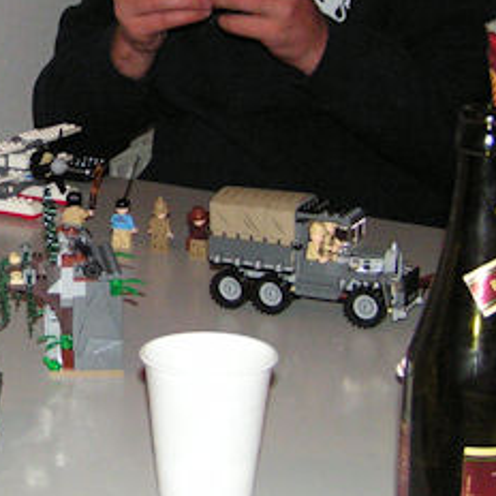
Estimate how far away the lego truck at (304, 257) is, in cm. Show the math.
Endpoints: (208, 248), (425, 278)
Physical span: about 16.3 cm
Span in pixels = sqrt((425 - 208)^2 + (278 - 248)^2) = 219 px
Focal length: about 1600 px
Distance = focal length * physical span / span in pixels = 1600 * 16.3 / 219 = 119.1 cm
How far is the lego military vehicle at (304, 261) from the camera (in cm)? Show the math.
Endpoints: (207, 247), (426, 278)
Physical span: about 16.5 cm
Span in pixels = sqrt((426 - 207)^2 + (278 - 247)^2) = 221 px
Distance = focal length * physical span / span in pixels = 1600 * 16.5 / 221 = 119.5 cm
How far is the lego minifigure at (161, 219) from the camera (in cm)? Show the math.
Endpoints: (156, 197), (163, 250)
Physical span: about 4.4 cm
Span in pixels = sqrt((163 - 156)^2 + (250 - 197)^2) = 53 px
Distance = focal length * physical span / span in pixels = 1600 * 4.4 / 53 = 132.8 cm
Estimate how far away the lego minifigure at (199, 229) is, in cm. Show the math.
Endpoints: (199, 204), (197, 259)
Physical span: about 4.5 cm
Span in pixels = sqrt((199 - 197)^2 + (259 - 204)^2) = 55 px
Distance = focal length * physical span / span in pixels = 1600 * 4.5 / 55 = 130.9 cm
